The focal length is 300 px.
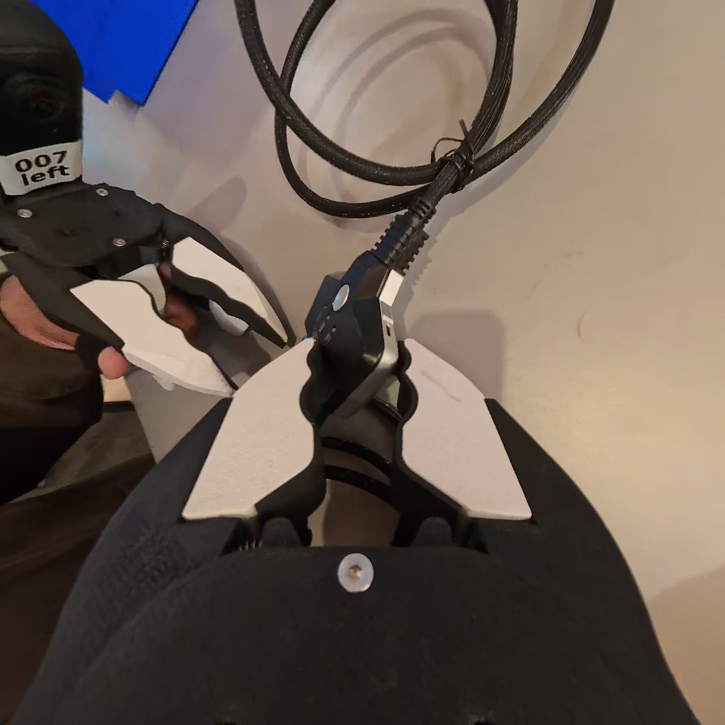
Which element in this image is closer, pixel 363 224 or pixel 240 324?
pixel 363 224

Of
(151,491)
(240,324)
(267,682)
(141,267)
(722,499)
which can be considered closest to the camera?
(267,682)

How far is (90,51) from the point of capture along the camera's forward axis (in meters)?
0.279

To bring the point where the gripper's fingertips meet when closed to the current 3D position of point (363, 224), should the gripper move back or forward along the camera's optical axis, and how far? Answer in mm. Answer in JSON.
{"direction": "forward", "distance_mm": 53}

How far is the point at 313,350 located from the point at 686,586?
172 millimetres

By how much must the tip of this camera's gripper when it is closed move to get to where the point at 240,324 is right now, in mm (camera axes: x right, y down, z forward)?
(-89, -20, 79)

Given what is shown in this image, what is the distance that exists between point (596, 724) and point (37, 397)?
1.225 feet

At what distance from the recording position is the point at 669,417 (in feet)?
0.410

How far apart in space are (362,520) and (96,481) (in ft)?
0.883

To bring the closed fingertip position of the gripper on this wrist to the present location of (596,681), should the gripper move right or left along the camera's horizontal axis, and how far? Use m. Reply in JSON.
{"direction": "right", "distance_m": 0.031}

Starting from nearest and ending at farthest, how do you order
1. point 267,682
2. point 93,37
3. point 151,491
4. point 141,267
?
1. point 267,682
2. point 151,491
3. point 141,267
4. point 93,37

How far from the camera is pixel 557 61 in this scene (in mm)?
153

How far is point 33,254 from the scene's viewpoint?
0.152 m

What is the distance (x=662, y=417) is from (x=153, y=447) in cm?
35.7

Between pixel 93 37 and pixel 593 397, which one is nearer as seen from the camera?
pixel 593 397

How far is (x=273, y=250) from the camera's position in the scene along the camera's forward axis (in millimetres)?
232

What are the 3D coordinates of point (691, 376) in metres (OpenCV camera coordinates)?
(0.133, 0.006, 0.123)

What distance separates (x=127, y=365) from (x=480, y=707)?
0.216 m

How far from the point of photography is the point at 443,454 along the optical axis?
0.075 metres

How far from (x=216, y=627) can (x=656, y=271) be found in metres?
0.187

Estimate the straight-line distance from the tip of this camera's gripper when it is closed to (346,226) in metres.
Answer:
0.102

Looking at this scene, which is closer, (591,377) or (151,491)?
(151,491)

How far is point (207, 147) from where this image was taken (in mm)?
278

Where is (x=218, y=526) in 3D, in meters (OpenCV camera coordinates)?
(-0.029, 0.033, 0.060)

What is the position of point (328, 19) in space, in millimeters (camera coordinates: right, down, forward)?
(-25, -252, 224)

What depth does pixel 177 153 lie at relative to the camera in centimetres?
29.8

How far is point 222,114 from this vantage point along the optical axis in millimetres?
272
